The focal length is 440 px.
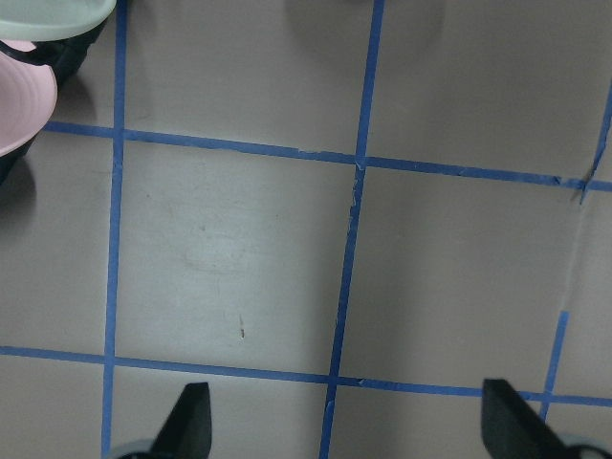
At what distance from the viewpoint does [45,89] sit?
390 millimetres

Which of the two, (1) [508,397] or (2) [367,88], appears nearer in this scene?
(1) [508,397]

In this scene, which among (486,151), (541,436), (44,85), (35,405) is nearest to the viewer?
(541,436)

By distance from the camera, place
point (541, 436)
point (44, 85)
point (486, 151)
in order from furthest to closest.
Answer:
point (486, 151) > point (44, 85) > point (541, 436)

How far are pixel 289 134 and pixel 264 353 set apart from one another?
233 millimetres

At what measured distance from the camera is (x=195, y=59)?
42.3 centimetres

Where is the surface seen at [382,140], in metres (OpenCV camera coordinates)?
(0.073, -0.091, 0.442)

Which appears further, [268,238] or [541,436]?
[268,238]

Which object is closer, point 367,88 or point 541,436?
point 541,436

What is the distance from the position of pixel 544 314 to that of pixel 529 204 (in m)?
0.123

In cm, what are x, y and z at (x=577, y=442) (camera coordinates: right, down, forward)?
(30.8, 24.3, 50.6)

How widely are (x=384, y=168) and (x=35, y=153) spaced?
34.5 cm

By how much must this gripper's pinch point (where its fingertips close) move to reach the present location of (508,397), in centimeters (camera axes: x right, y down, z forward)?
(4.6, -0.9, -3.0)

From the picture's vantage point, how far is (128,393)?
0.482 meters

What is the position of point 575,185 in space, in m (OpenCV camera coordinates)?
(0.274, -0.048, 0.455)

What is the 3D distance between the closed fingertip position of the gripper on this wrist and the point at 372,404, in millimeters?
363

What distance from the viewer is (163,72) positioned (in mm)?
425

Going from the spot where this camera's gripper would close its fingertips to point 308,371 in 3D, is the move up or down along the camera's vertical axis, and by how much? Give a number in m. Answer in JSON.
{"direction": "down", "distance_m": 0.095}

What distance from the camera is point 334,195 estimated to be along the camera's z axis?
1.477 feet

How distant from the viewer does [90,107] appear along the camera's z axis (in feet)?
1.406

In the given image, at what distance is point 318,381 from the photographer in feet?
1.591

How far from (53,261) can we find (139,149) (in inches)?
5.81

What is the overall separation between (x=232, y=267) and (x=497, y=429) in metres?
0.355

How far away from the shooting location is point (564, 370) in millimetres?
492

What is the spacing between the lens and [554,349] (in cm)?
48.7

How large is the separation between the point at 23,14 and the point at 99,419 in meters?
0.402

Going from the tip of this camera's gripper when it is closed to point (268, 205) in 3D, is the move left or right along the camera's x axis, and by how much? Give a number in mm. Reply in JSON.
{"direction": "left", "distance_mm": 53}
